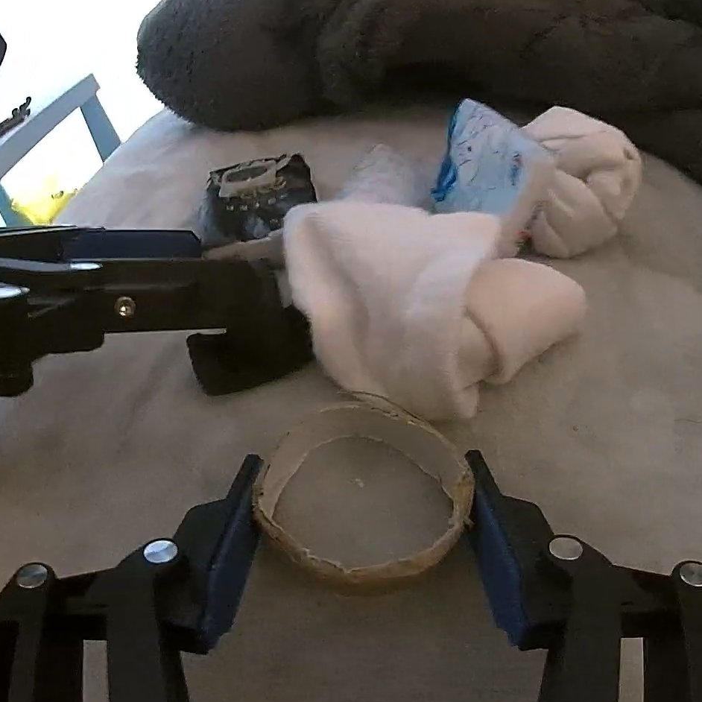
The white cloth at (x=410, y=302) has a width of 0.06 metres.
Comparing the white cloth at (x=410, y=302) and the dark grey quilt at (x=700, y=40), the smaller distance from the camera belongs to the white cloth.
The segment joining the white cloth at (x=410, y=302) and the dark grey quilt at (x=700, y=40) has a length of 0.28 metres.
